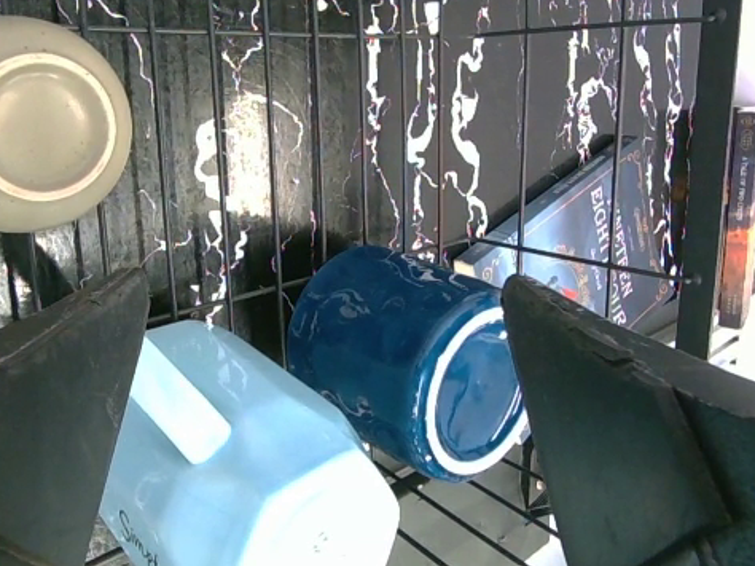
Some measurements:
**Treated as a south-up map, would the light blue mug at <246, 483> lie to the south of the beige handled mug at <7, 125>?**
no

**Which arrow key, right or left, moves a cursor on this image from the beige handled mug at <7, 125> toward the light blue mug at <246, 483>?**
right

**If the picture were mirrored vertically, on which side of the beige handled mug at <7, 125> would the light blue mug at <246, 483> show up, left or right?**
right

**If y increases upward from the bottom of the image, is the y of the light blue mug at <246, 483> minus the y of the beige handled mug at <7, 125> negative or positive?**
negative

